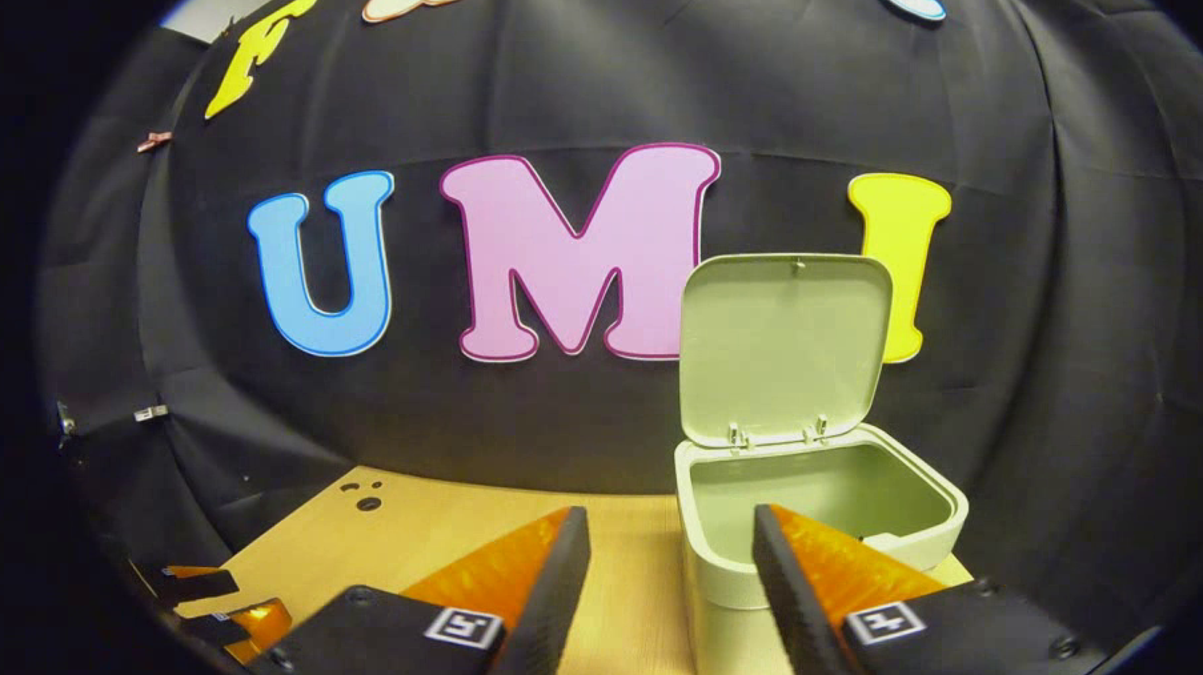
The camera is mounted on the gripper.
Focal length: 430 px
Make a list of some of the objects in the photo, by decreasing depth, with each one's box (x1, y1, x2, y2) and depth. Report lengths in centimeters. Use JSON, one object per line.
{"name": "pink letter M", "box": [441, 144, 719, 362], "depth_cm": 50.6}
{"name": "yellow letter I", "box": [847, 173, 951, 363], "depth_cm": 49.2}

